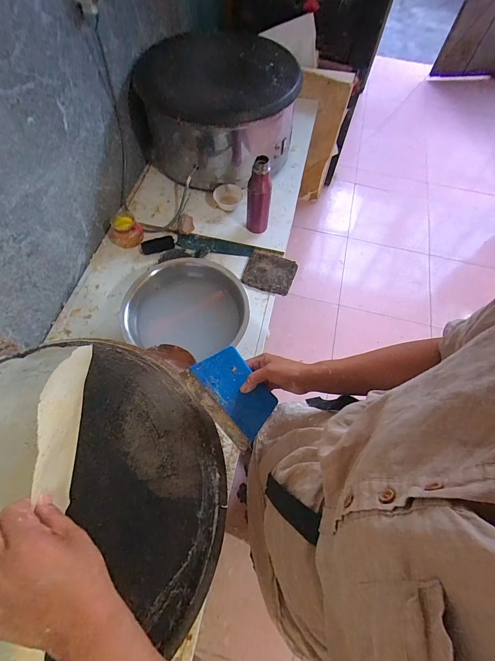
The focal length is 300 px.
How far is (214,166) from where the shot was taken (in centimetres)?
110.7

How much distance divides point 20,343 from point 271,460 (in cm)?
74.5

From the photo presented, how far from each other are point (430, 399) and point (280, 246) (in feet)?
2.917

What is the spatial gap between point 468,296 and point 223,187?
1567 mm

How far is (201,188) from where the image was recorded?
1.147 meters

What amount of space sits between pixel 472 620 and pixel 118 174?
1.271 metres

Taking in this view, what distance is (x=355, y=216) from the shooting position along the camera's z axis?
6.419ft

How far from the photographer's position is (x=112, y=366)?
0.568 meters

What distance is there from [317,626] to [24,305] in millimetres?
922

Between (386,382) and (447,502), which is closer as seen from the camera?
(447,502)

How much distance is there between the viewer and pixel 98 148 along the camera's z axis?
0.938 meters

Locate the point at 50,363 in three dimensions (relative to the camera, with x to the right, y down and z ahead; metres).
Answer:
(-0.369, 0.062, 0.566)

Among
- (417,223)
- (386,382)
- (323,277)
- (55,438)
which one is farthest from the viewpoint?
(417,223)

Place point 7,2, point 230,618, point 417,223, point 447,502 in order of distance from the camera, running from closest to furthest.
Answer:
point 447,502, point 7,2, point 230,618, point 417,223

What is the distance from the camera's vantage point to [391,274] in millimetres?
1745

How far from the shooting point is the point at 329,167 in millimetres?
1794

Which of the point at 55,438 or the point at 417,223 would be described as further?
the point at 417,223

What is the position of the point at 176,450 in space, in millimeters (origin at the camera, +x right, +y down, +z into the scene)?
(-120, 202, 508)

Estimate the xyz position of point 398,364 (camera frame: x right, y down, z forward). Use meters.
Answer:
(0.233, 0.053, 0.466)

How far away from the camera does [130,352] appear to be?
0.591 metres

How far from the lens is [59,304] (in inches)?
37.00

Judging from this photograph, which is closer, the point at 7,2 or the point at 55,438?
the point at 55,438

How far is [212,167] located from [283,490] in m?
1.087
